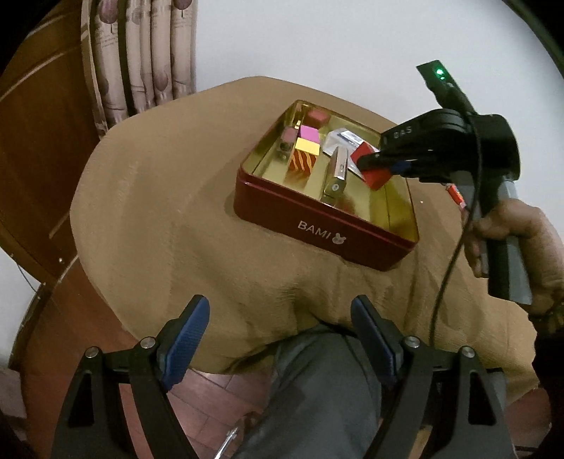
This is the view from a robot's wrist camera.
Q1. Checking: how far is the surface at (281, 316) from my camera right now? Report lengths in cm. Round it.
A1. 19 centimeters

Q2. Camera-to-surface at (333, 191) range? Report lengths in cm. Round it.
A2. 24 centimeters

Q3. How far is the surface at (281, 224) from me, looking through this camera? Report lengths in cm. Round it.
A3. 19 centimeters

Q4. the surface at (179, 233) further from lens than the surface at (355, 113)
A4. No

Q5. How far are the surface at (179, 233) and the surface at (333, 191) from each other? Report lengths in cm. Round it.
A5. 17 centimeters

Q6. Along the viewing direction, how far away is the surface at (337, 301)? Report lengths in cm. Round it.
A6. 18 centimeters

